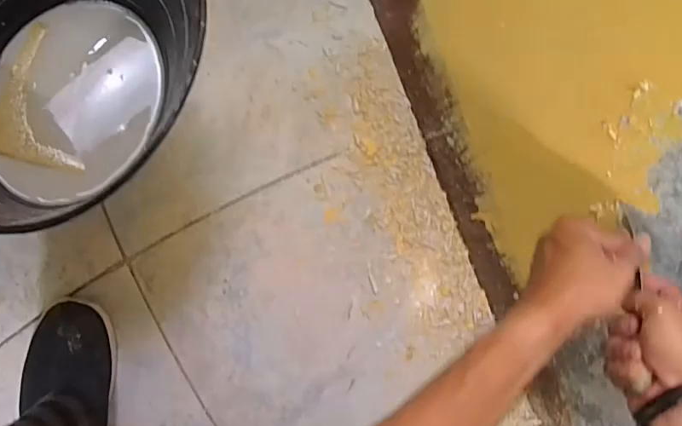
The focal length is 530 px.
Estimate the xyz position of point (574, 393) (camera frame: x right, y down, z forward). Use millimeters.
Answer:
(279, 218, 562)

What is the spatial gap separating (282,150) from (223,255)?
0.129 metres

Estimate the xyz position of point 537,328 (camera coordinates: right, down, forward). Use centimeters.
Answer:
(11.9, 7.0, 29.9)

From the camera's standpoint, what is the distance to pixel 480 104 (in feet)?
1.720

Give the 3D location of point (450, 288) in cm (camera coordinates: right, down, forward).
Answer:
(13.7, 9.5, 64.4)

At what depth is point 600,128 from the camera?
1.264ft

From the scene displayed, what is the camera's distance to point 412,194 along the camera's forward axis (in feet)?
2.092

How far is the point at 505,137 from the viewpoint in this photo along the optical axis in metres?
0.510

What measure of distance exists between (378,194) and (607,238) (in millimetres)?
306

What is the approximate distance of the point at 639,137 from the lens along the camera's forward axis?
0.352m

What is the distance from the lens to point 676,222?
1.136 feet

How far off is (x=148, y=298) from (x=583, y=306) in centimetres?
42.8

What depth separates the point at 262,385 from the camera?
562 mm

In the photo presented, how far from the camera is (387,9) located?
1.996ft

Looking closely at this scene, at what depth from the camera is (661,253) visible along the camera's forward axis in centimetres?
37.2
